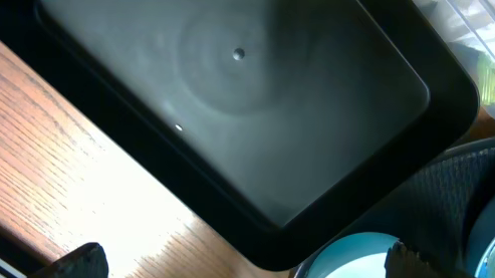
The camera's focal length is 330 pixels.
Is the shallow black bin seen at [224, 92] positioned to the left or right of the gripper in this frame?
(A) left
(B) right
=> A
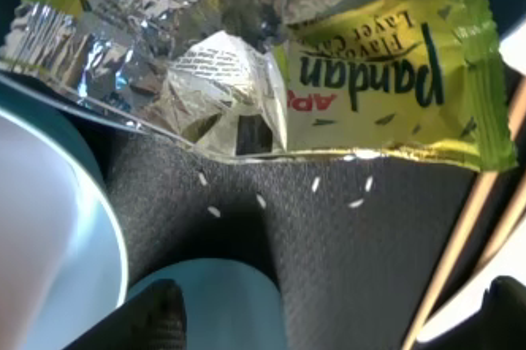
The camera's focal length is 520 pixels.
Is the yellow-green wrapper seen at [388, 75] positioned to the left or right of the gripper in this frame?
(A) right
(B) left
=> A
